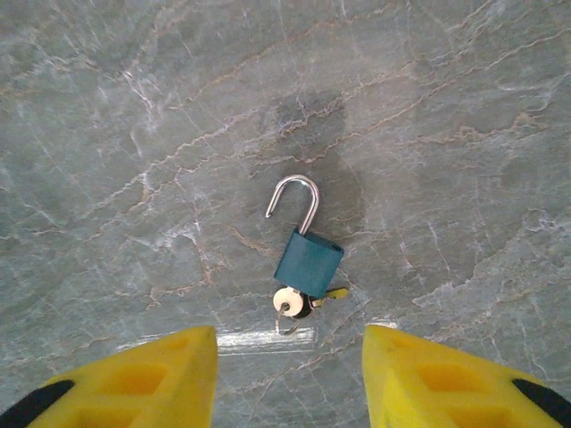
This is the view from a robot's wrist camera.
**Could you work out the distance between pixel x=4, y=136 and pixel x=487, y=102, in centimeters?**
Around 21.5 centimeters.

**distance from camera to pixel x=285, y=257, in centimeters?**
It's 15.7 centimeters away.

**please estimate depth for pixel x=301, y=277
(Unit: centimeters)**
About 15.7 centimeters from the camera.

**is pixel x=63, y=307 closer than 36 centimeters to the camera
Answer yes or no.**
Yes

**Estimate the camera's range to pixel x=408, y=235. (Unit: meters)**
Maybe 0.160 meters.

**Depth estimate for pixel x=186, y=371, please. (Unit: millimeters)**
About 69 millimeters from the camera.

